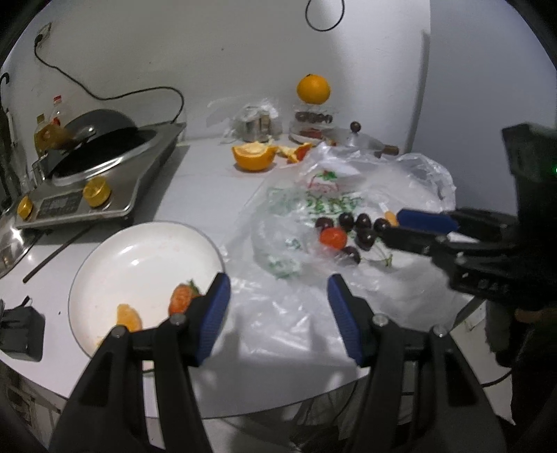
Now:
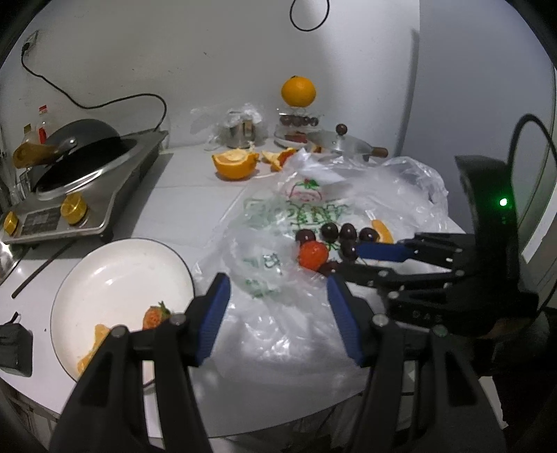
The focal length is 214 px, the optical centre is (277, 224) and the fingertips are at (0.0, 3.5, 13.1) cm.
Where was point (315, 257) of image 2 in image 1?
[335, 242]
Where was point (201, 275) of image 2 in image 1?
[226, 256]
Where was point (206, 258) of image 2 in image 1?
[231, 241]
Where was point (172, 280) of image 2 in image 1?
[200, 261]
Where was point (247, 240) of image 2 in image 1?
[270, 225]
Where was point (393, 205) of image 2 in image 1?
[404, 198]
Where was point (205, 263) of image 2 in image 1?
[230, 246]
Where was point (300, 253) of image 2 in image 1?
[321, 238]
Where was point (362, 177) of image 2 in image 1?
[376, 171]
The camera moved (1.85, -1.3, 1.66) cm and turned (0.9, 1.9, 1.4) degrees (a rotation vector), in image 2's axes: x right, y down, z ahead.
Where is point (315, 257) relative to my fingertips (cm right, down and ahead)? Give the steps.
Same point in image 1: (335, 242)
Lens distortion: small
Without the rotation = (335, 242) rotated by (-0.9, -1.9, -1.4) degrees = (328, 244)
Shift in x = 328 − 315 = 13 px
Pixels from centre = 328 − 277 = 51 px
Depth = (focal length × move right − pixels from centre × move ahead) / shift = (214 × 1.85 − 51 × 1.66) / 13 = (395.9 − 84.66) / 13 = 311.24 / 13 = 23.9 cm
Right of the camera ≈ 4.4 cm
Down from the camera ≈ 3.7 cm
Offset = (right, down, depth) − fingertips = (4.4, 3.7, 23.9) − (0.0, 3.5, 13.1) = (4.4, 0.2, 10.8) cm
Is that point where the fingertips would close? no
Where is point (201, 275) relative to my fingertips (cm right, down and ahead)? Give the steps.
Same point in image 1: (226, 256)
Lens distortion: too large to triangulate
Depth by eye ≈ 21.1 cm
Right of the camera ≈ -8.1 cm
Down from the camera ≈ 5.3 cm
Offset = (right, down, depth) − fingertips = (-8.1, 5.3, 21.1) − (0.0, 3.5, 13.1) = (-8.1, 1.8, 8.0) cm
Is that point where the fingertips would close? no
